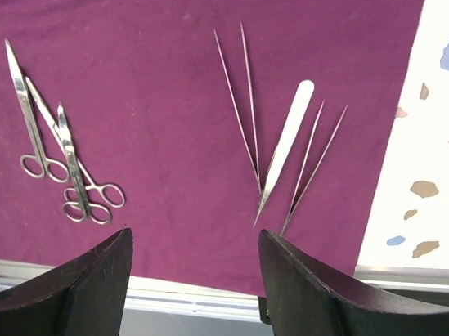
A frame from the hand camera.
Question: side-to-side offset of the thin silver instrument at column 65, row 136 from fingertips
Tell me briefly.
Answer: 11.8 centimetres to the left, approximately.

Question: Gripper tips nearest to the cloth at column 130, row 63 or the scissors at column 39, row 158? Tell me briefly.
Answer: The nearer one: the cloth.

Question: What's the forward offset of the thin silver instrument at column 65, row 136 from the fingertips along the tool axis? Tell me briefly.
Answer: Approximately 14.2 centimetres.

